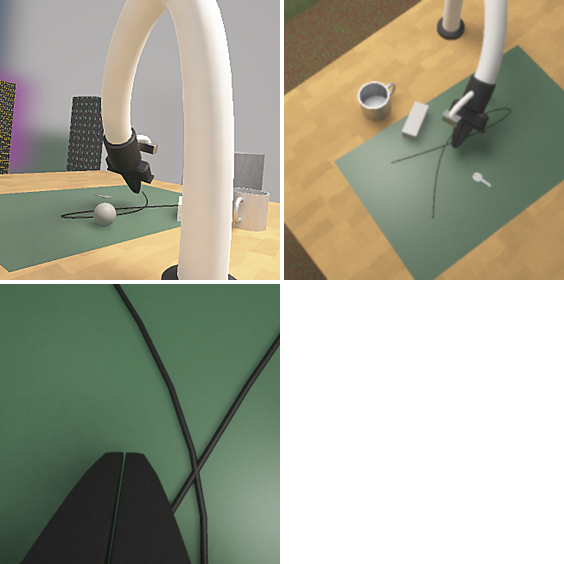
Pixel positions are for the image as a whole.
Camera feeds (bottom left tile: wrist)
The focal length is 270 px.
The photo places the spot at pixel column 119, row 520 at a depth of 7.8 centimetres.
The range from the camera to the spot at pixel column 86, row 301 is 16.6 centimetres.
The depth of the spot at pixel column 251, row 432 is 13.1 centimetres.
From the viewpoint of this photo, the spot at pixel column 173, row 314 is 15.4 centimetres away.
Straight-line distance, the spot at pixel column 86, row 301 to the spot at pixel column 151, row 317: 4.3 centimetres.
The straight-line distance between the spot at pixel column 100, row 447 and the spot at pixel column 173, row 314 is 8.8 centimetres.
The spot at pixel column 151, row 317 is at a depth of 15.6 centimetres.
